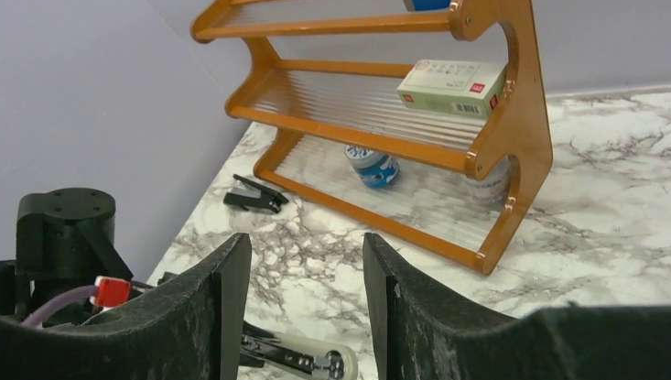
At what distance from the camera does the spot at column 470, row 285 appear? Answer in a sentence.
The depth is 48.6 cm.
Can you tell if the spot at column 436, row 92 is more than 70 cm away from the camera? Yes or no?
no
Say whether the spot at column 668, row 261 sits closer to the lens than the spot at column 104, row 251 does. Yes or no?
no
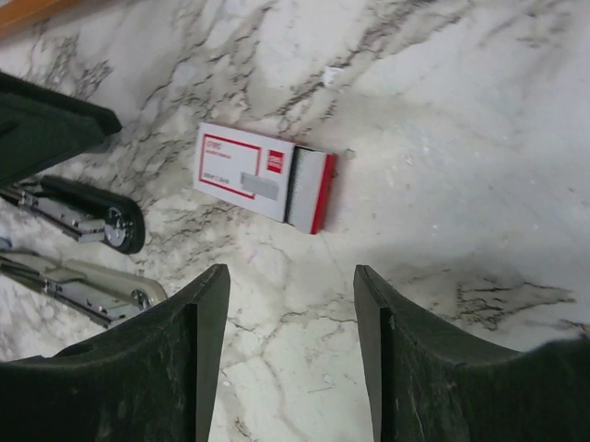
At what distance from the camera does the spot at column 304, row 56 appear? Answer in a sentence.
The depth is 18.8 cm.
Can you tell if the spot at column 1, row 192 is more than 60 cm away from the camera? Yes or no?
no
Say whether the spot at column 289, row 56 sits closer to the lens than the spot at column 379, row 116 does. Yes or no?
no
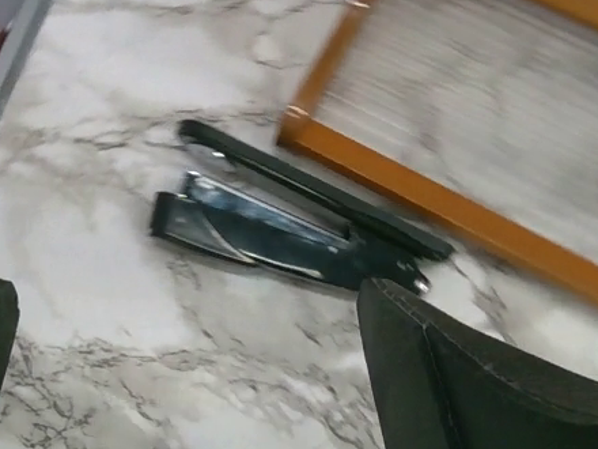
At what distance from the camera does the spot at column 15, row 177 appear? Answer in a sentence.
The depth is 31.8 cm.
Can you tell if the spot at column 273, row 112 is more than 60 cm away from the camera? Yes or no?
no
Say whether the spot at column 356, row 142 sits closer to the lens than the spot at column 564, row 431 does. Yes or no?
no
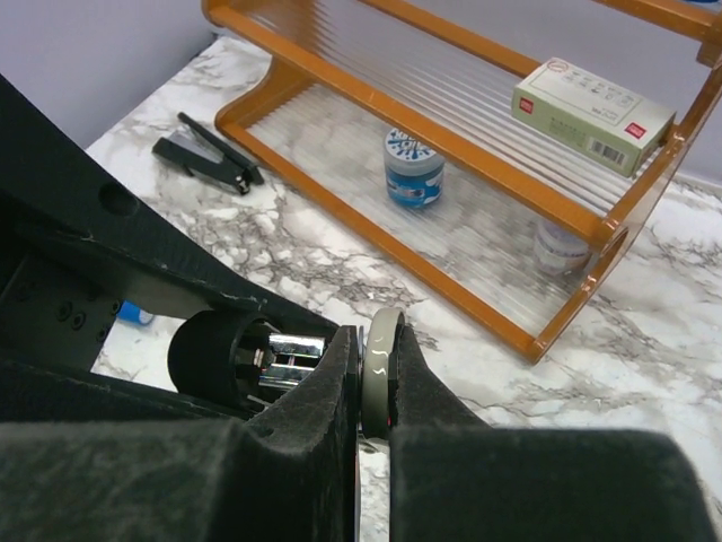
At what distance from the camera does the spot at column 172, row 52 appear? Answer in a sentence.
The depth is 79.5 cm.
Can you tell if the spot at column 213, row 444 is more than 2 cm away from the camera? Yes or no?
yes
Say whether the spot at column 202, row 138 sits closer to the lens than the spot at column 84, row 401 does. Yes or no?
no
